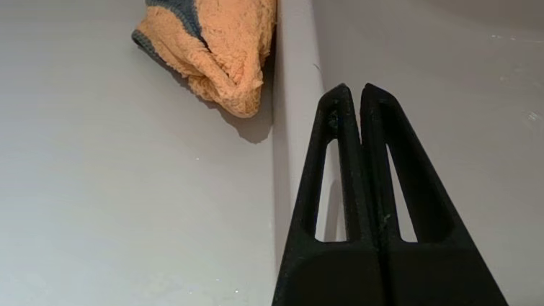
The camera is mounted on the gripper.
Compute the depth difference, point <474, 22> minus point <154, 194>. Give it in centimeters. Number only. 14.0
Point <430, 135> — depth in centimeters? Number only. 28.7
How far is it from point <58, 32> over to point <11, 27> in centimeters? Number only. 3.2
How far back from the lens is point <58, 32> in centimeters? Number only. 31.3
So how far is point <63, 288> from point <474, 22> in centimeters? Number only. 34.7
Which of these two is further from the camera: point <63, 288>, point <11, 27>? point <11, 27>
Give me the range from the camera to point <183, 32>. Give it in centimeters. Number only. 23.2
Estimate, in the real 3D scene, the distance from point <154, 194> to point <430, 135>. Give it in centimeters. Number only. 16.7
